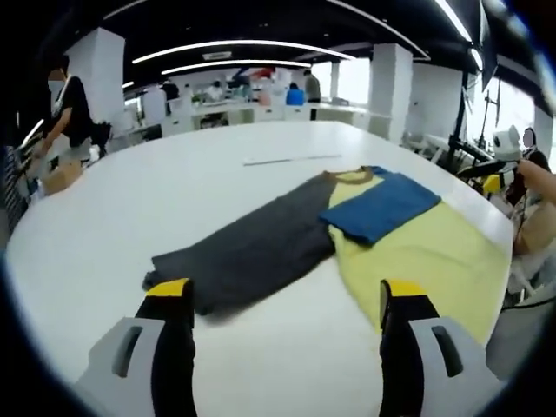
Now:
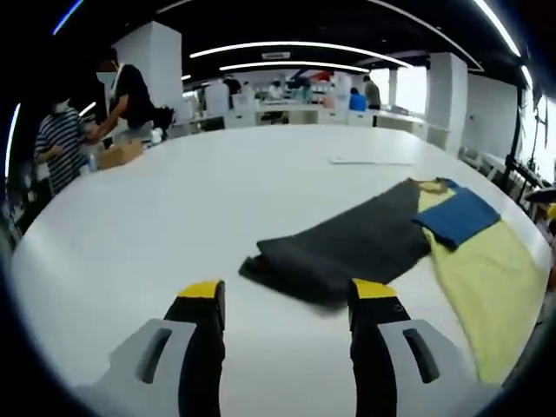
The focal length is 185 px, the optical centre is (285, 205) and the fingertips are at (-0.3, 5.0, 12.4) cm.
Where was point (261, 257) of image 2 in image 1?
[155, 272]
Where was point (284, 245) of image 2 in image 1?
[178, 258]
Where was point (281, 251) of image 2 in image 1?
[175, 264]
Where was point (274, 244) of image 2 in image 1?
[168, 258]
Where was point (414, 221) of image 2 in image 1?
[321, 220]
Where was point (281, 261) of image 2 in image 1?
[173, 275]
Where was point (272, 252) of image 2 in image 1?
[165, 266]
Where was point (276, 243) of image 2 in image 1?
[170, 257]
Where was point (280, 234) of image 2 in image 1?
[178, 247]
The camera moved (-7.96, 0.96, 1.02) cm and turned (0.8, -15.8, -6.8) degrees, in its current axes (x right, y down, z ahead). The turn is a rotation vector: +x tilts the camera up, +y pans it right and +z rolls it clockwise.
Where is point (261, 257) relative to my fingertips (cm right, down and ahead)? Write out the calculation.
In image 1: (155, 272)
Lens distortion: too large to triangulate
Depth by eye ~ 20.2 cm
Right of the camera ~ -2.8 cm
Down from the camera ~ 5.9 cm
From the fingertips = (right, down, depth) - fingertips = (-2.8, 5.9, 20.2) - (-0.3, 5.0, 12.4) = (-2.5, 0.9, 7.8) cm
Would closing now pinch that exact spot? no
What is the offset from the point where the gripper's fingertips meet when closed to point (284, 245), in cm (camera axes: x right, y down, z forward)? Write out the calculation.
In image 1: (178, 258)
Lens distortion: too large to triangulate
Depth by eye ~ 21.9 cm
Right of the camera = (x - centre x) * depth / focal length = (284 - 285) * 21.9 / 185 = -0.1 cm
Down from the camera = (y - centre y) * depth / focal length = (245 - 205) * 21.9 / 185 = 4.7 cm
From the fingertips = (right, down, depth) - fingertips = (-0.1, 4.7, 21.9) - (-0.3, 5.0, 12.4) = (0.2, -0.3, 9.5) cm
Would closing now pinch that exact spot? no
